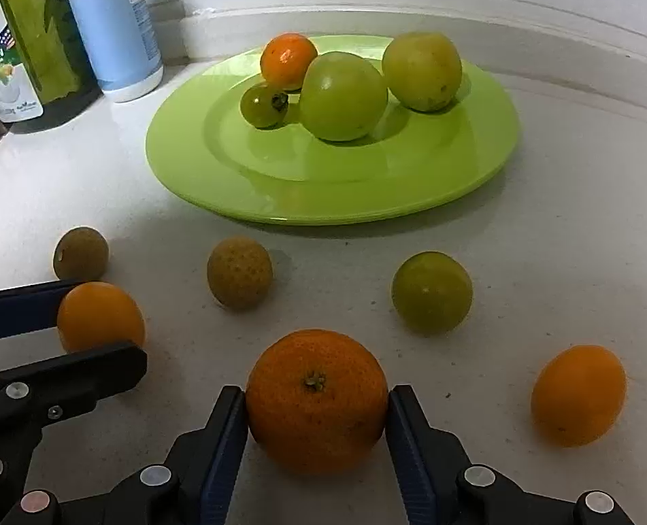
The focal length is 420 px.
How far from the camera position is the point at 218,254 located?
158mm

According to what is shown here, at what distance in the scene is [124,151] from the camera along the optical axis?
0.258 meters

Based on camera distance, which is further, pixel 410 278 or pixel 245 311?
pixel 245 311

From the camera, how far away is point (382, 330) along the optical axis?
0.154 m

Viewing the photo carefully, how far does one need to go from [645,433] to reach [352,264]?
141mm

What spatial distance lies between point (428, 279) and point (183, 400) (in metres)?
0.097

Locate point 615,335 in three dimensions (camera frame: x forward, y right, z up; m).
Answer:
(0.143, 0.122, -0.029)

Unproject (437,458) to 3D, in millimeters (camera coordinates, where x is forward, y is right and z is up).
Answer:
(81, 25, -42)

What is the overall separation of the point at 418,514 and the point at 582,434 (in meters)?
0.067

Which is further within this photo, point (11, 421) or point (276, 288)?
point (276, 288)

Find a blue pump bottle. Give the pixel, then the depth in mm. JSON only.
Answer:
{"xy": [111, 20], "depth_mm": 253}

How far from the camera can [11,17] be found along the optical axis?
220mm

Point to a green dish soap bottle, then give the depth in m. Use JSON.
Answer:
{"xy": [15, 11], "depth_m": 0.218}

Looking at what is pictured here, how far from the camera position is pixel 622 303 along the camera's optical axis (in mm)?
152

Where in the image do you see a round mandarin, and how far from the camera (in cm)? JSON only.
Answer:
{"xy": [316, 400], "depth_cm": 10.3}

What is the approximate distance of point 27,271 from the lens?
7.51 inches

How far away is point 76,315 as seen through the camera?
0.420ft

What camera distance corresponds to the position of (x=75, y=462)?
0.124 meters

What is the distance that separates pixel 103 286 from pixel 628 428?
20.2cm

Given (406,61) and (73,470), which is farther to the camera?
(406,61)
